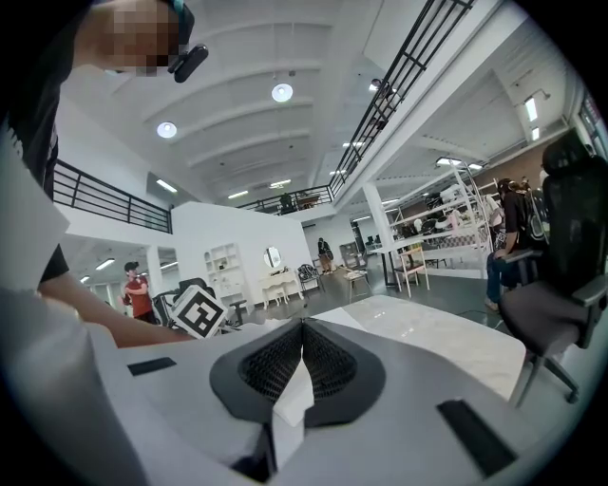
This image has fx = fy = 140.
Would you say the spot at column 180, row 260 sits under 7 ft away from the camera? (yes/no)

no

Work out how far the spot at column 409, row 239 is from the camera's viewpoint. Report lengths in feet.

8.3 ft

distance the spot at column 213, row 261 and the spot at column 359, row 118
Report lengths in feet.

23.0 ft

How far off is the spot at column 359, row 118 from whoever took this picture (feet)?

13.7 ft

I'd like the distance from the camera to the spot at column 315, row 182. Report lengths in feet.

25.0 ft

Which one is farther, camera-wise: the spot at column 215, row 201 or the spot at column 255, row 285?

the spot at column 215, row 201

